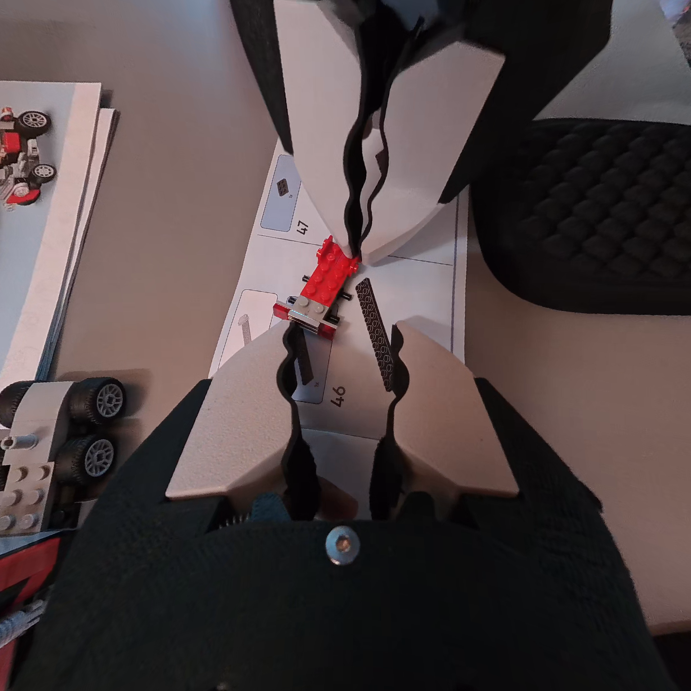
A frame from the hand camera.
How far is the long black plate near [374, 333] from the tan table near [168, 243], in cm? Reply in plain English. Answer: The distance of the long black plate near [374, 333] from the tan table near [168, 243] is about 12.6 centimetres.
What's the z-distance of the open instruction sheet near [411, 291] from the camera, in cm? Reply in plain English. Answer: In camera coordinates, the open instruction sheet near [411, 291] has a depth of 16.3 centimetres.
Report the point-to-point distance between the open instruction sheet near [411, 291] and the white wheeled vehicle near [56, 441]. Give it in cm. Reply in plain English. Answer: Between the open instruction sheet near [411, 291] and the white wheeled vehicle near [56, 441], the distance is 17.3 centimetres.
